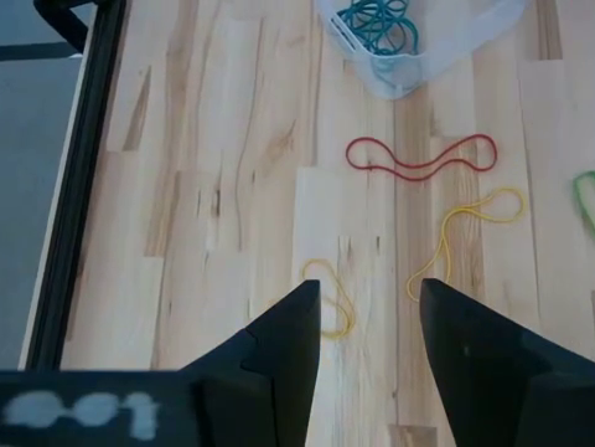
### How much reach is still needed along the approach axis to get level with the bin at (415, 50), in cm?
35.7 cm forward.

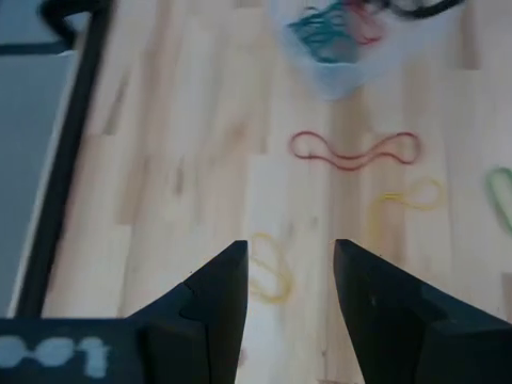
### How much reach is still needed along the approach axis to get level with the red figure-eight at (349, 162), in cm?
27.9 cm forward.

